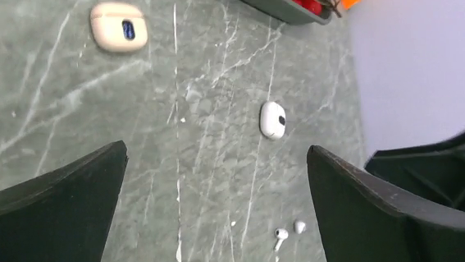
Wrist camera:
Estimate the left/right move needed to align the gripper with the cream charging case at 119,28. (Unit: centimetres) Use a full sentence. To be in line with the cream charging case at 119,28, the fingertips should slide 9.4 cm to the left.
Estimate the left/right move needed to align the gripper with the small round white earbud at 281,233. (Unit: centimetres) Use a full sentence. To be in line with the small round white earbud at 281,233, the fingertips should slide 7.9 cm to the right.
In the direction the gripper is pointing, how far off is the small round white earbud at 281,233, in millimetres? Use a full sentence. Counting only the direction the gripper points, the small round white earbud at 281,233 is ahead of the jaw tips by 74 mm.
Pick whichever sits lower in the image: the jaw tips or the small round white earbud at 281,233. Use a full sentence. In the image, the small round white earbud at 281,233 appears lower than the jaw tips.
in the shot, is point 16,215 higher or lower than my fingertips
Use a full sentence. Point 16,215 is lower in the shot.
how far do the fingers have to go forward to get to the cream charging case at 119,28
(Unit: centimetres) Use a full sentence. Measured along the approach axis, the fingertips are short of the cream charging case at 119,28 by 15.8 cm.
